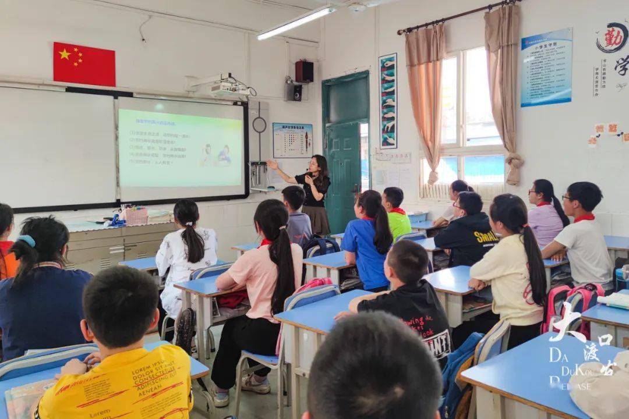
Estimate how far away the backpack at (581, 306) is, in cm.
232.0
